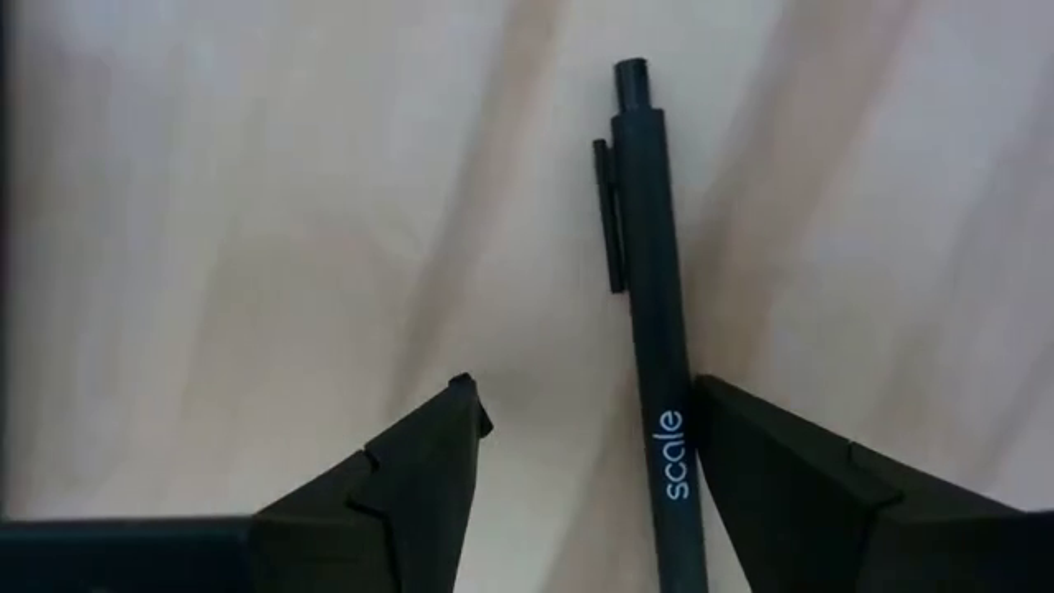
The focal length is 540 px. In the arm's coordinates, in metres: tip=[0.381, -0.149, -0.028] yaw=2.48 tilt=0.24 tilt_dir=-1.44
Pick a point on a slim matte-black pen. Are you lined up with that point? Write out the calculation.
Slim matte-black pen: at (661, 345)
Spot straight below the gripper: (581, 394)
Offset right in the picture ≈ 0.016 m
Offset up in the picture ≈ 0.012 m
Picture right, in the arm's axes = (cos(yaw), sin(yaw)) = (cos(2.48), sin(2.48)) = (-0.789, 0.614)
Picture up, in the arm's axes = (-sin(yaw), cos(yaw)) = (-0.614, -0.789)
Move = offset right · picture right + offset up · picture up = 0.016 · (-0.789, 0.614) + 0.012 · (-0.614, -0.789) = (-0.020, 0.000) m
Goal = tip + move = (0.381, -0.149) + (-0.020, 0.000) = (0.361, -0.149) m
Length of the move = √((-0.020)² + 0.000²) = 0.02000 m
Lined up (within 0.02 m)? 0.02000 ≥ 0.02, so no
